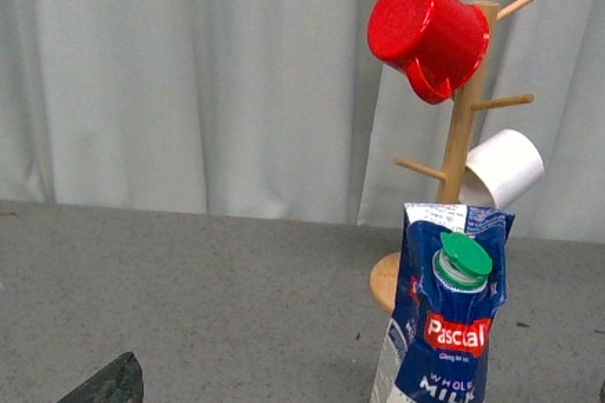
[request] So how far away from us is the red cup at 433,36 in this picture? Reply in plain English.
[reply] Depth: 40.0 cm.
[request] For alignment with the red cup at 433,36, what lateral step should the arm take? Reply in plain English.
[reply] Roughly 7.5 cm right for the red cup at 433,36.
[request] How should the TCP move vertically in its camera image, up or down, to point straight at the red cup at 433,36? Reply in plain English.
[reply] Up in the wrist-cam view.
